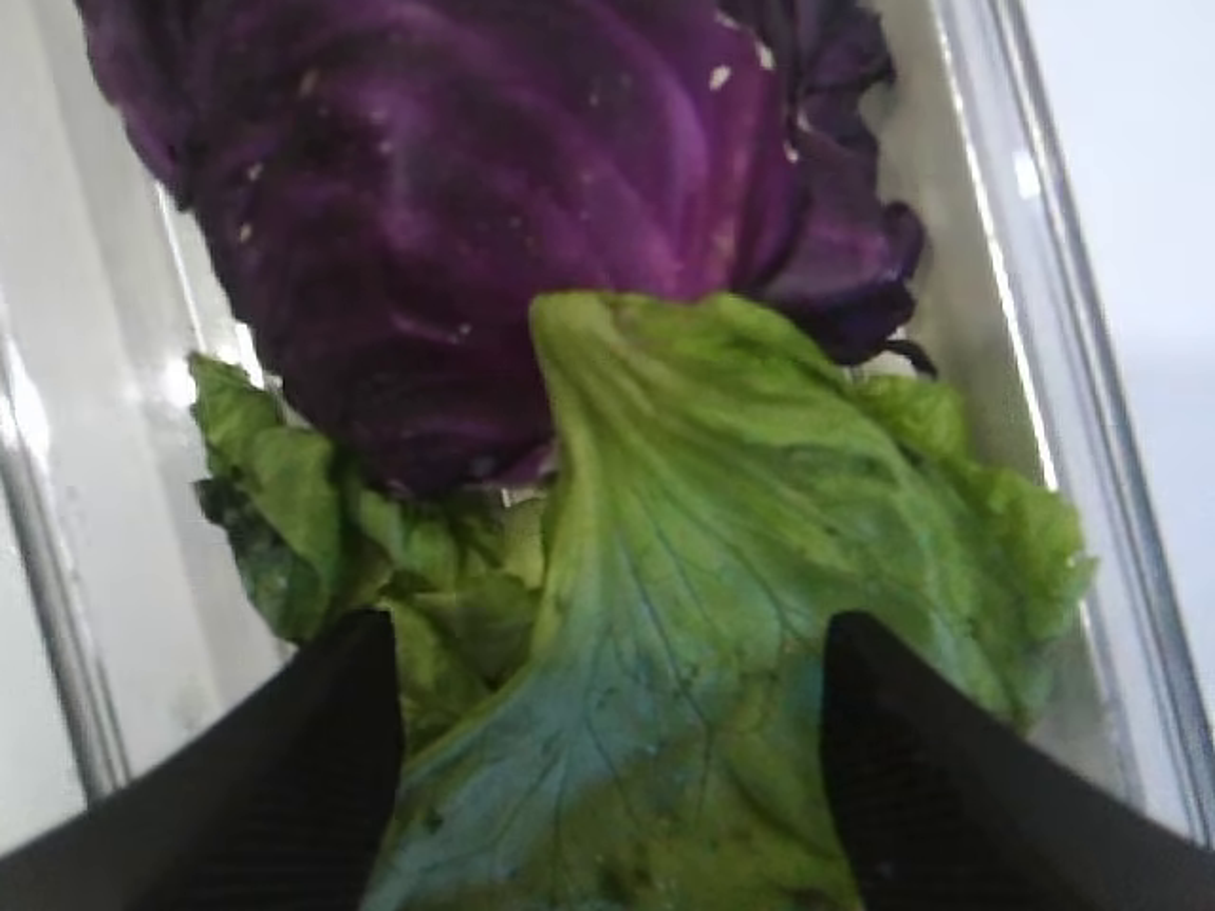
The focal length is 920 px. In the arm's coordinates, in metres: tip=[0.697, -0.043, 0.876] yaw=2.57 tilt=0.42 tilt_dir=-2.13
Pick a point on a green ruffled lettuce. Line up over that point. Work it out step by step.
Green ruffled lettuce: pixel (760, 570)
Going straight down, the gripper lands at: (611, 661)
Offset right in the picture ≈ 0.022 m
Offset up in the picture ≈ 0.013 m
Picture right, in the arm's axes = (cos(yaw), sin(yaw)) = (cos(2.57), sin(2.57)) = (-0.841, 0.541)
Picture up, in the arm's axes = (-sin(yaw), cos(yaw)) = (-0.541, -0.841)
Move = offset right * picture right + offset up * picture up = 0.022 * (-0.841, 0.541) + 0.013 * (-0.541, -0.841) = (-0.026, 0.001) m
Goal = tip + move = (0.697, -0.043) + (-0.026, 0.001) = (0.671, -0.042) m
Distance to move = sqrt((-0.026)^2 + 0.001^2) = 0.026 m
Lined up before moving (within 0.02 m)? 0.026 >= 0.02, so no
